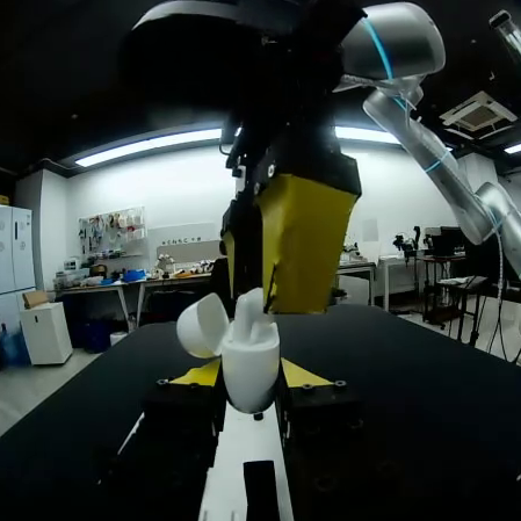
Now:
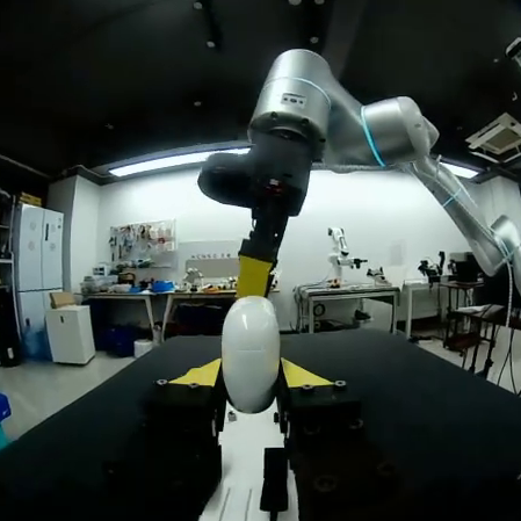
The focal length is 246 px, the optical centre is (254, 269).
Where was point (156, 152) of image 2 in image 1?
[121, 139]
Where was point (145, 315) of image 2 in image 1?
[119, 306]
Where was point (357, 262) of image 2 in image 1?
hidden
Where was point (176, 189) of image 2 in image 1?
[143, 175]
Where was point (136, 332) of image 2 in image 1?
[111, 325]
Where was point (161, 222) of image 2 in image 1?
[130, 209]
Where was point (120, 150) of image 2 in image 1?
[85, 139]
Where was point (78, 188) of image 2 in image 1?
[45, 182]
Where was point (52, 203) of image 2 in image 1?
[20, 201]
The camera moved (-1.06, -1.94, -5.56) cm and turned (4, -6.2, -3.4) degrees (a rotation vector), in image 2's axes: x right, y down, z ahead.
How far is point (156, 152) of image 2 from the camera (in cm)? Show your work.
In image 1: (121, 139)
Lens distortion: too large to triangulate
Depth ≈ 292.0 cm
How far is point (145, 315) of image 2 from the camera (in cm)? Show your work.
In image 1: (119, 306)
Lens distortion: too large to triangulate
Depth ≈ 305.3 cm
